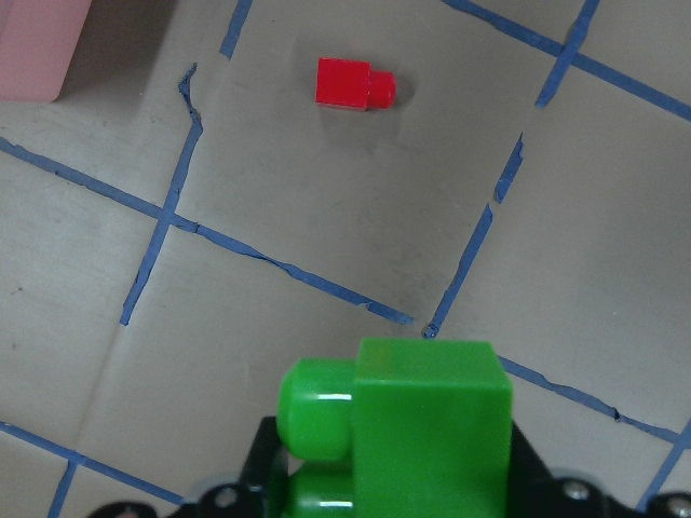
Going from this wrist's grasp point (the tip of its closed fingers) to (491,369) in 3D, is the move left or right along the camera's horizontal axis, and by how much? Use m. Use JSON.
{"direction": "right", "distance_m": 0.025}

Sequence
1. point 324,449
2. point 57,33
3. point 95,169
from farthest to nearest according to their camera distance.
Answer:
point 95,169 > point 57,33 > point 324,449

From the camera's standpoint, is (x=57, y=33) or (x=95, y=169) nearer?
(x=57, y=33)

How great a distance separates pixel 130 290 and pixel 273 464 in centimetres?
33.6

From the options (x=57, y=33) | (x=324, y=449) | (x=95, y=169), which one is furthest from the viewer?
(x=95, y=169)

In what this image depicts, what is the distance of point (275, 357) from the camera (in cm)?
42.8

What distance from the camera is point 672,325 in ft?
1.351

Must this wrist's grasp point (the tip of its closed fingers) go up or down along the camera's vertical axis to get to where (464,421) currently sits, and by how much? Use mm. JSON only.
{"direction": "up", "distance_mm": 18}

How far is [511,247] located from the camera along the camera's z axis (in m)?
0.404

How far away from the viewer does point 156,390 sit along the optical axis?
0.437m

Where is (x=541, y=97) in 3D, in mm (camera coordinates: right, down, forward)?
(148, -123, 383)

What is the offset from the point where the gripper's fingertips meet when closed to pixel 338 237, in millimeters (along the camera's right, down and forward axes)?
(-19, -75, 248)

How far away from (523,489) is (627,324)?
348 millimetres

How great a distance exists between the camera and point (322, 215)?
40.5 centimetres

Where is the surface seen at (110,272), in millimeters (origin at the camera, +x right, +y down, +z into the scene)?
(-198, 11, 420)

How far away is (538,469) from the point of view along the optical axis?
0.392 ft

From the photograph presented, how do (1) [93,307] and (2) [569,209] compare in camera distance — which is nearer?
(2) [569,209]

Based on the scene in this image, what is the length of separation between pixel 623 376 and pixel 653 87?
23.2 cm

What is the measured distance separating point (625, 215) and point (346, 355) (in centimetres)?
25.2

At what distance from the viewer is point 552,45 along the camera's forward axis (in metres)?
0.376

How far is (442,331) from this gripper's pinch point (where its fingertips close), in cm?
26.8

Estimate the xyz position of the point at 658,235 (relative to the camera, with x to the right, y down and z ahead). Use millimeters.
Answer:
(247, -19, 399)

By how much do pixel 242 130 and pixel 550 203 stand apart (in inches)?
9.82

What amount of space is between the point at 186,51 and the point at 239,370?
0.262 meters

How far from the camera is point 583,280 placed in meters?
0.407

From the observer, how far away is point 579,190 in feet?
1.294
